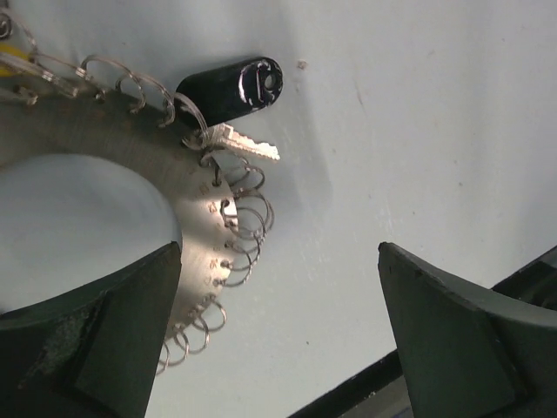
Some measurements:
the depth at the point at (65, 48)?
119 mm

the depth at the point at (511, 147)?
238 mm

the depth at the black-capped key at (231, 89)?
140 mm

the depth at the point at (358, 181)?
197 mm

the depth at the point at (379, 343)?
281 mm

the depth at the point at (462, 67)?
191 mm

